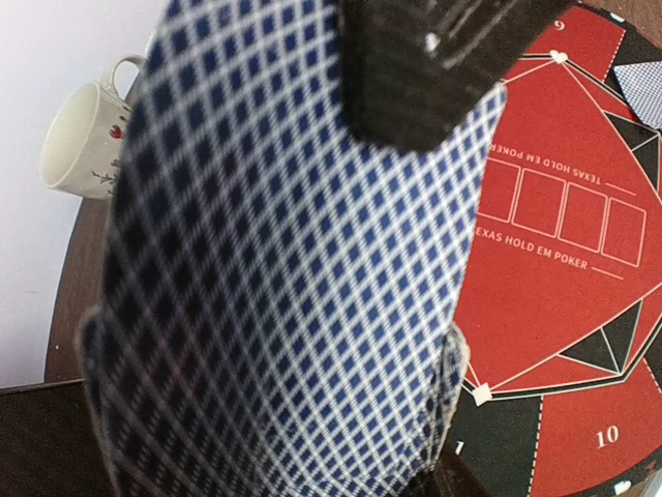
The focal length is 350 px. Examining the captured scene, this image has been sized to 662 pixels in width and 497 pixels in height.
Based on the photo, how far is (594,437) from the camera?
0.613ft

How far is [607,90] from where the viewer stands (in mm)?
214

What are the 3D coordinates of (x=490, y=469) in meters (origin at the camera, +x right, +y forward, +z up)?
(0.110, 0.208, -0.155)

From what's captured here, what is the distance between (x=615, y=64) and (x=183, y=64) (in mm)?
357

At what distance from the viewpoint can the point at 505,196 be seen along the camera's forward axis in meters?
0.23

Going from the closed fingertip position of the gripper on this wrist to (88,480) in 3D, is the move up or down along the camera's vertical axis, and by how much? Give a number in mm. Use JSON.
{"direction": "down", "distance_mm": 189}

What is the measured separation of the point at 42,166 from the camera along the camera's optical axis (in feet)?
0.69

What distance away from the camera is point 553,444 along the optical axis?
7.73 inches

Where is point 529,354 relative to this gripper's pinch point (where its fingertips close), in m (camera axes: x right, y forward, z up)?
(0.131, 0.120, -0.015)

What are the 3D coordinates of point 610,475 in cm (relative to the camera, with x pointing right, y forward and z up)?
(20.8, 17.6, -16.7)

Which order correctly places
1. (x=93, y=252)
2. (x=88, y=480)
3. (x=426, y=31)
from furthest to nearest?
(x=93, y=252), (x=88, y=480), (x=426, y=31)

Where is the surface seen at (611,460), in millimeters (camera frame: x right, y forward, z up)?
(206, 178, -153)

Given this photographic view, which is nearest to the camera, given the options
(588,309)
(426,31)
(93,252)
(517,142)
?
(426,31)

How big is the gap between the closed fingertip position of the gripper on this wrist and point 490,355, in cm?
16.6

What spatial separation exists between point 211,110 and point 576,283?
0.839ft

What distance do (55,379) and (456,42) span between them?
584 millimetres

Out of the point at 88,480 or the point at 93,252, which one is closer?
the point at 88,480

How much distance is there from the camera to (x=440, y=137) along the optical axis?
0.167 feet

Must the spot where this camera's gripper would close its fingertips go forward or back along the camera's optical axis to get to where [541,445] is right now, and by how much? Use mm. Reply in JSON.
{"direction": "forward", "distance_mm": 106}

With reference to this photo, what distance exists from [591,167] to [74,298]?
0.58m

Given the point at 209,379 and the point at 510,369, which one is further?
the point at 510,369

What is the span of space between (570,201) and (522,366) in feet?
0.41

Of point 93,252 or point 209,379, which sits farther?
point 93,252

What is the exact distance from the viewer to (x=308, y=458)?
54mm

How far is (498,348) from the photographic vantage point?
0.22 m

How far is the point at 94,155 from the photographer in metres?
0.20

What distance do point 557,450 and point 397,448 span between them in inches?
8.87
